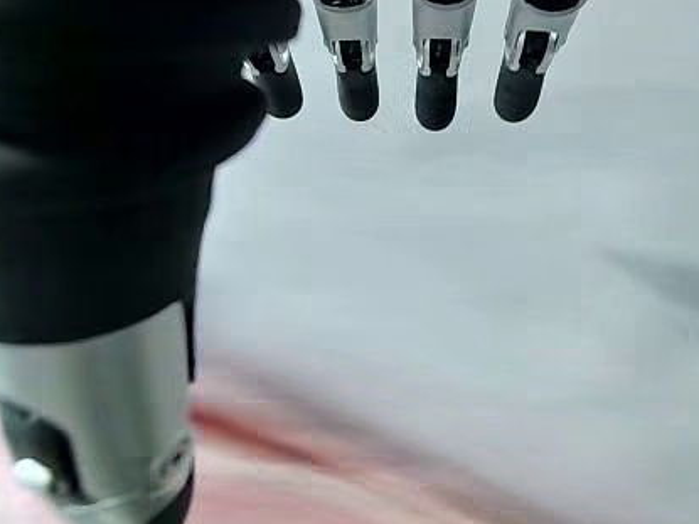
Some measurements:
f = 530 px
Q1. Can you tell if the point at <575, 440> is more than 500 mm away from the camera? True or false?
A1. False

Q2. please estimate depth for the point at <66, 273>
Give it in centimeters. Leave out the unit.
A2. 6

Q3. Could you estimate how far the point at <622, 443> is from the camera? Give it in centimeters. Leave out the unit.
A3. 33

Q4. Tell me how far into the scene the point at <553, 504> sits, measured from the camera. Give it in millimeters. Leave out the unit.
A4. 363

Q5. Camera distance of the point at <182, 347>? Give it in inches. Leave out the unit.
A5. 3

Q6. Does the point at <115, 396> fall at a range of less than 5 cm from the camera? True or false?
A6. False

